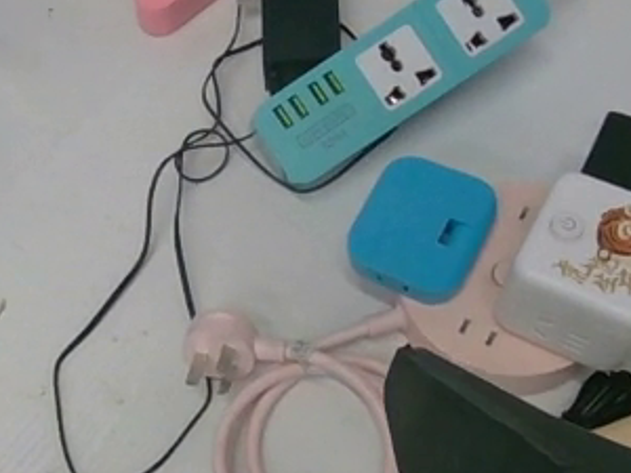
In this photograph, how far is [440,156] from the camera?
51.5 cm

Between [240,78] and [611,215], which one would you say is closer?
[611,215]

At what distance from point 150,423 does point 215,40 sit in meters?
0.24

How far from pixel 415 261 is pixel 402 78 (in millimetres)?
104

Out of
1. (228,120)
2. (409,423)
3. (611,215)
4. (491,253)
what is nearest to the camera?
(409,423)

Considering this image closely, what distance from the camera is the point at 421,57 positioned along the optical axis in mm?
487

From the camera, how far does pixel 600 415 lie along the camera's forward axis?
432 mm

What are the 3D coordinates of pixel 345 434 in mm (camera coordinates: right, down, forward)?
(13, 95, 447)

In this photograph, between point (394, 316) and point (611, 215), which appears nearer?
point (611, 215)

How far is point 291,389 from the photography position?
1.499 feet

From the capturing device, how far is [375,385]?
0.45 meters

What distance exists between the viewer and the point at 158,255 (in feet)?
1.63

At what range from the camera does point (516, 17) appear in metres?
0.49

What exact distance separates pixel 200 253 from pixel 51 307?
88 millimetres

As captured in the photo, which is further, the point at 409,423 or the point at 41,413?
the point at 41,413

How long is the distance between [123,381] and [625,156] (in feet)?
0.85

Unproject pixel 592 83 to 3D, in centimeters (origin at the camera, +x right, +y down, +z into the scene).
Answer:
(14.5, -8.3, 53.2)

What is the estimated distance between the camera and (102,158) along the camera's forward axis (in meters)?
0.53

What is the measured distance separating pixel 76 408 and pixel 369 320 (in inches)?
6.13

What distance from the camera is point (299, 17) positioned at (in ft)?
1.72

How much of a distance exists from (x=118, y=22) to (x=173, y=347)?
22.7cm

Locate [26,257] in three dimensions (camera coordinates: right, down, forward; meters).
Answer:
(-0.164, 0.012, 0.499)

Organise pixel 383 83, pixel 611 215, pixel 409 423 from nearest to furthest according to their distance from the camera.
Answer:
1. pixel 409 423
2. pixel 611 215
3. pixel 383 83
